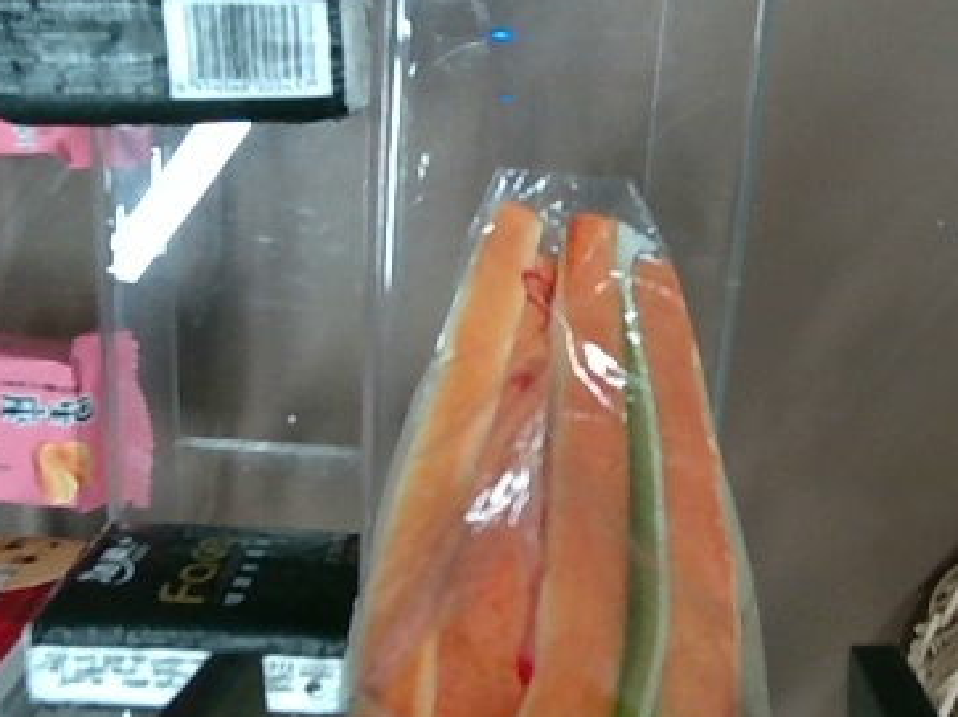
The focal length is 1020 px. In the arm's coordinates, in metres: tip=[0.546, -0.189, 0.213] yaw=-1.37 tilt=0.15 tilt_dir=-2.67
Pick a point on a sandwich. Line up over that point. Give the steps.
Sandwich: pixel (570, 548)
Going straight down, the gripper lands at: (567, 658)
Error right in the image ≈ 0.001 m
Error up in the image ≈ 0.022 m
Image right, in the arm's axes = (cos(yaw), sin(yaw)) = (cos(-1.37), sin(-1.37)) = (0.199, -0.980)
Image up, in the arm's axes = (-sin(yaw), cos(yaw)) = (0.980, 0.199)
Move = error right * image right + error up * image up = 0.001 * (0.199, -0.980) + 0.022 * (0.980, 0.199) = (0.022, 0.003) m
New position = tip + move = (0.546, -0.189) + (0.022, 0.003) = (0.568, -0.186) m
Distance to move = sqrt(0.022^2 + 0.003^2) = 0.022 m
Lined up already (within 0.02 m)? 0.022 >= 0.02, so no
